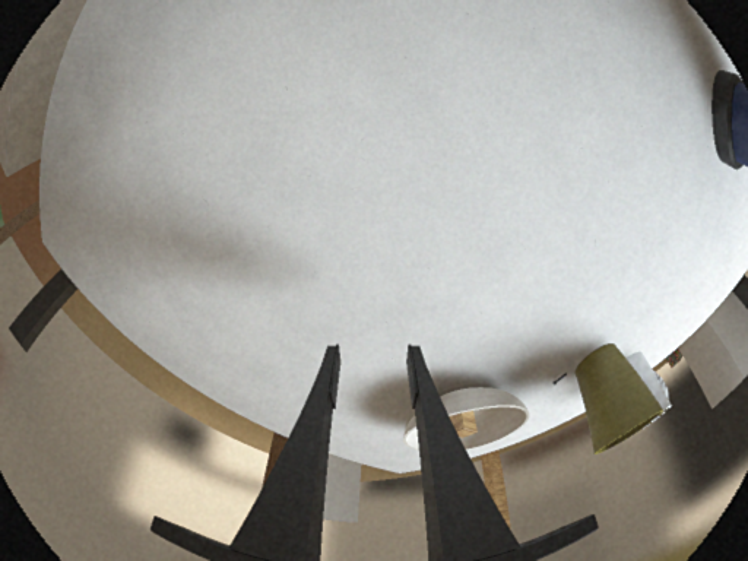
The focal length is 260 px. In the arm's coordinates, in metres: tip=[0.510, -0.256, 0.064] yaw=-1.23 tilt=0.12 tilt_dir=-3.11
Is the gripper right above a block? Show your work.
Block: pixel (465, 424)
Where the gripper would land: (376, 284)
Gap right in the picture ≈ 0.086 m
Gap up in the picture ≈ -0.147 m
Picture right, in the arm's axes = (cos(yaw), sin(yaw)) = (cos(-1.23), sin(-1.23)) = (0.334, -0.942)
Picture up, in the arm's axes = (-sin(yaw), cos(yaw)) = (0.942, 0.334)
Move = gap right · picture right + gap up · picture up = 0.086 · (0.334, -0.942) + (-0.147) · (0.942, 0.334) = (-0.110, -0.130) m
Goal = tip + move = (0.510, -0.256) + (-0.110, -0.130) = (0.400, -0.386) m
Distance to move = √((-0.110)² + (-0.130)²) = 0.170 m
Lined up (within 0.02 m)? 0.170 ≥ 0.02, so no
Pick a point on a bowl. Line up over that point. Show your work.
Bowl: pixel (487, 420)
Where the gripper would land: (376, 284)
Gap right in the picture ≈ 0.124 m
Gap up in the picture ≈ -0.178 m
Picture right, in the arm's axes = (cos(yaw), sin(yaw)) = (cos(-1.23), sin(-1.23)) = (0.334, -0.942)
Picture up, in the arm's axes = (-sin(yaw), cos(yaw)) = (0.942, 0.334)
Move = gap right · picture right + gap up · picture up = 0.124 · (0.334, -0.942) + (-0.178) · (0.942, 0.334) = (-0.126, -0.176) m
Goal = tip + move = (0.510, -0.256) + (-0.126, -0.176) = (0.384, -0.432) m
Distance to move = √((-0.126)² + (-0.176)²) = 0.216 m
Lined up to begin with (within 0.02 m)? 0.216 ≥ 0.02, so no
